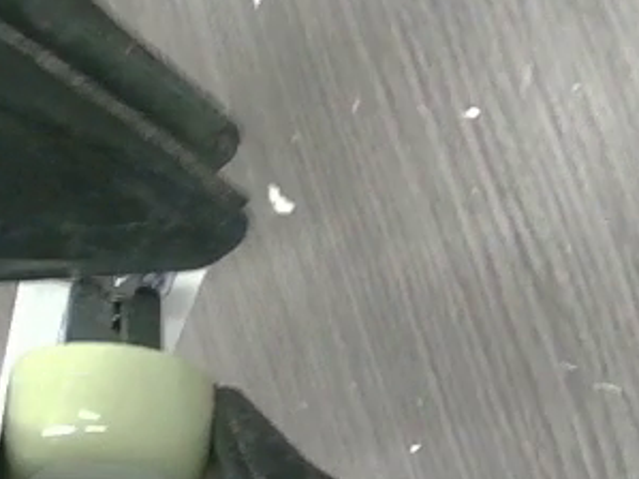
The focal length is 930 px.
measured depth of the spot at pixel (107, 33): 134 mm
closer: the spot at pixel (522, 447) or the spot at pixel (208, 167): the spot at pixel (208, 167)
depth reading for the spot at pixel (193, 249): 128 mm
the spot at pixel (543, 146) compared to the spot at pixel (148, 107), nearer: the spot at pixel (148, 107)
the spot at pixel (310, 353) depth from viewpoint: 289 mm
